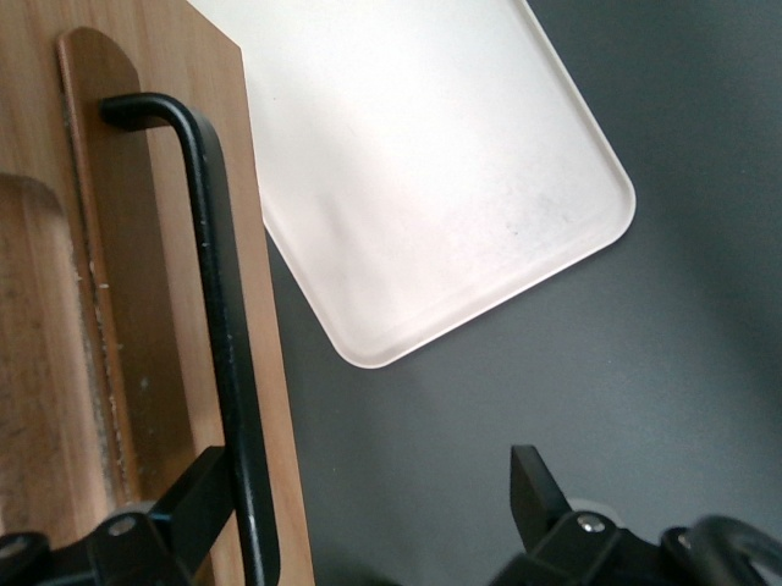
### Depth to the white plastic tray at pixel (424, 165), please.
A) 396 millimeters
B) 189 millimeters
A

